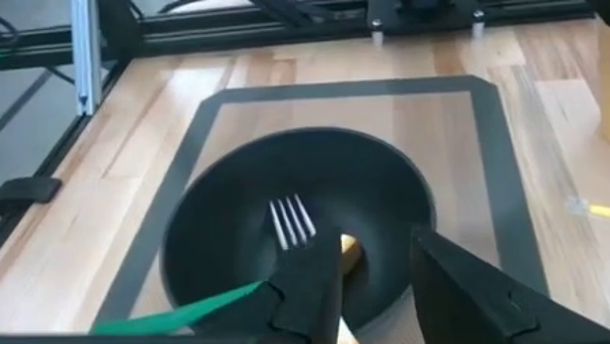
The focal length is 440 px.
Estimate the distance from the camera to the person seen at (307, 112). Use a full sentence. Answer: I can't find the person in this picture.
I'd like the distance from the camera to pixel (90, 108). Use a full sentence. Answer: Pixel (90, 108) is at a depth of 49.2 centimetres.
Compare the depth of pixel (144, 199) and the bowl seen at (226, 209); which is closer to the camera? Use a full sentence. Answer: Comparing pixel (144, 199) and the bowl seen at (226, 209), the smaller distance from the camera belongs to the bowl seen at (226, 209).
Find the fork. Give the pixel, then the depth in centimeters. Answer: (294, 221), 30.4 centimetres
I need to know: is pixel (264, 237) nearer the camera than pixel (138, 19) is? Answer: yes
